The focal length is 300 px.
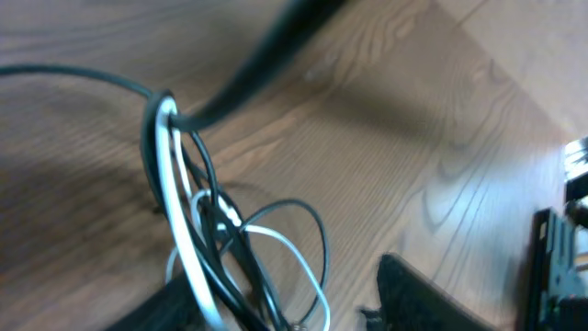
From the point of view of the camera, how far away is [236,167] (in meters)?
0.299

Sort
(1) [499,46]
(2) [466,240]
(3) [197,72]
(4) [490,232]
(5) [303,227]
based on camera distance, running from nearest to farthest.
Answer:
(5) [303,227]
(3) [197,72]
(2) [466,240]
(4) [490,232]
(1) [499,46]

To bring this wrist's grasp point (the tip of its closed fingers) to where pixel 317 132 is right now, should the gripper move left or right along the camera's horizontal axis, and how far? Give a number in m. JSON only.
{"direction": "right", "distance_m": 0.027}

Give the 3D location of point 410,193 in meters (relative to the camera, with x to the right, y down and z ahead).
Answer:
(0.151, 0.037, 0.394)

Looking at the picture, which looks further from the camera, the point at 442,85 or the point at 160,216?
the point at 442,85

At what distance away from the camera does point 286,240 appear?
288mm

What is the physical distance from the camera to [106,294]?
21.1 cm

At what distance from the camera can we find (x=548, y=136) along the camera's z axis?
676 mm

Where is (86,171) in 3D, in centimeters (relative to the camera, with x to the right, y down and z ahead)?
(-16.9, 0.5, 23.9)

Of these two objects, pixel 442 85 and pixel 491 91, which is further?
pixel 491 91

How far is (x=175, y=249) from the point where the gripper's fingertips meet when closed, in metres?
0.181

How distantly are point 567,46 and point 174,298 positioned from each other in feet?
2.935

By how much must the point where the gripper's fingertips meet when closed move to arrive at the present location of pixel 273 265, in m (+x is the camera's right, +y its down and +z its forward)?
(-0.020, 0.057, 0.178)

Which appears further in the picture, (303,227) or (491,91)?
(491,91)

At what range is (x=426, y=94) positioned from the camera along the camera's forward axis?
1.707 ft

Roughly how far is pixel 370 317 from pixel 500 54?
0.736m

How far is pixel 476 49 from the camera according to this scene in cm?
70.8

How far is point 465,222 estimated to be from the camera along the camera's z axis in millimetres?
420

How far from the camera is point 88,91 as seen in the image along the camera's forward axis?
0.874 ft

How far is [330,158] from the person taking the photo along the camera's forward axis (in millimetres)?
359

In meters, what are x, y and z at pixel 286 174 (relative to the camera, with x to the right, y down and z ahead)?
(-0.011, 0.009, 0.322)

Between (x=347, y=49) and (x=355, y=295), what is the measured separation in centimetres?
36.0

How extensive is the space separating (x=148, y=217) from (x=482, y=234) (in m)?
0.432

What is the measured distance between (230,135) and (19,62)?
0.185m

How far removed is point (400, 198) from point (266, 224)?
18.8 cm

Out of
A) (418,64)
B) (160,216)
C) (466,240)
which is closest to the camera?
(160,216)

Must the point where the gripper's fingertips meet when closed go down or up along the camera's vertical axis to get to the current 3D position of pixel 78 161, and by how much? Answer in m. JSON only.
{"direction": "up", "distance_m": 0.037}
